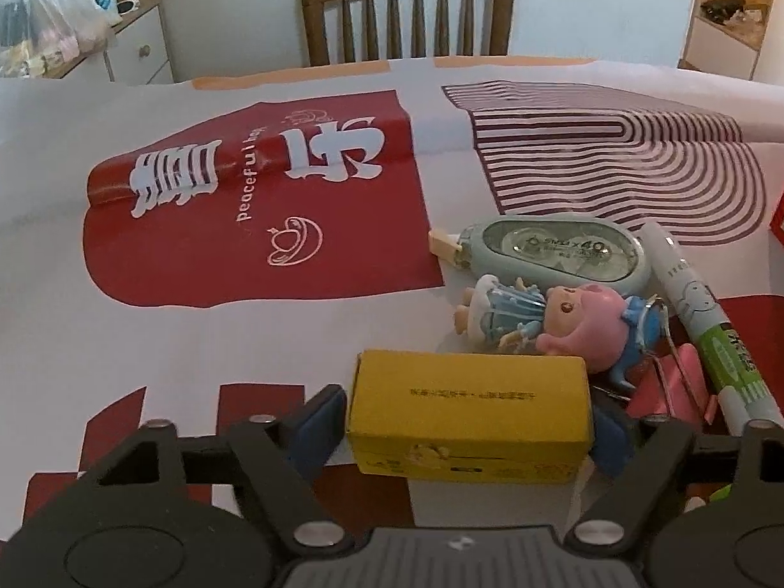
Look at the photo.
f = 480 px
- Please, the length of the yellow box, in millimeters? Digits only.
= 67
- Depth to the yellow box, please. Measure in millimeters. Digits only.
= 127
